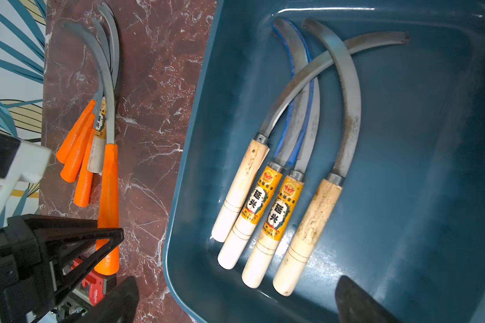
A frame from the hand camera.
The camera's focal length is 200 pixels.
The side offset from the fingertips to the dark teal tray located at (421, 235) works out to 17cm to the right.
The lateral move that lines the hand up with the orange handle located at (74, 132) is 31cm to the left.
The dark teal tray lies ahead of the gripper tips, along the gripper axis, by 8cm.
Relative to my fingers, the orange-handled sickle located at (86, 176) is on my left.
